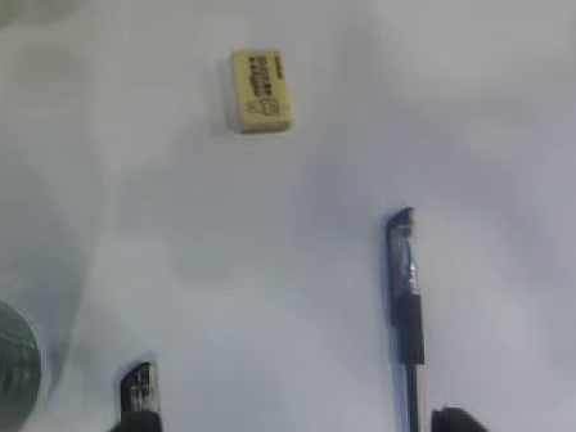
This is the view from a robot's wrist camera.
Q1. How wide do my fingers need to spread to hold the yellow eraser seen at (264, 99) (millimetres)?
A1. 21 mm

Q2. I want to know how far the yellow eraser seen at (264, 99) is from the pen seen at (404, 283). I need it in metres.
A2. Approximately 0.099 m.

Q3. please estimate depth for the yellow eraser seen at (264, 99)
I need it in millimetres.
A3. 269 mm from the camera.

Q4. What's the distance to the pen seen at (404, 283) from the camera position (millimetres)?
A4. 271 mm.

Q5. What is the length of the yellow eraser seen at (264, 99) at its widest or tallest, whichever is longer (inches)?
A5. It comes to about 1.4 in.

